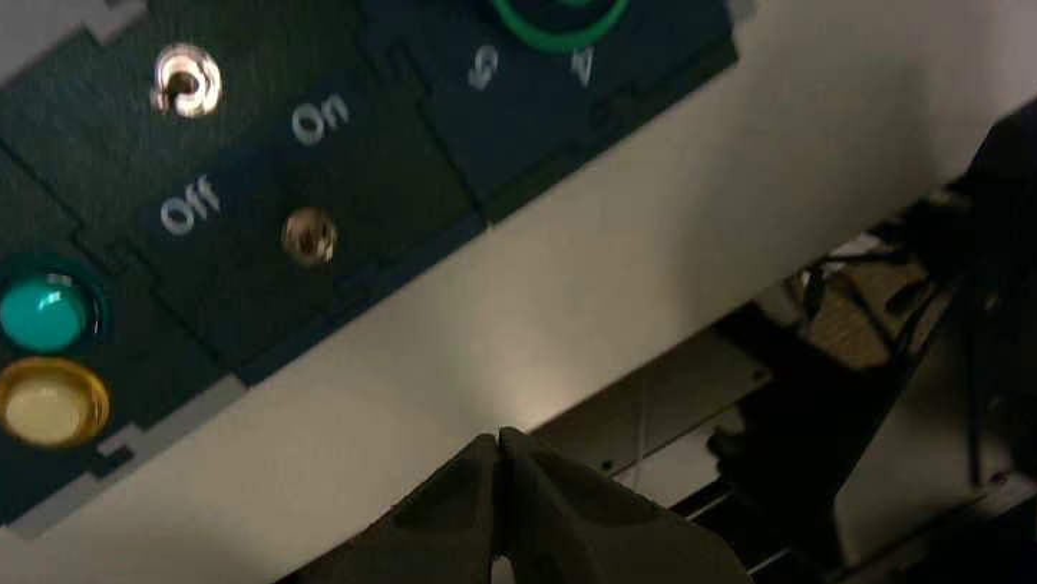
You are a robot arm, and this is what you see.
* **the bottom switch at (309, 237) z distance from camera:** 19.3 cm.
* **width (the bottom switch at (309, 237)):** 1.7 cm.
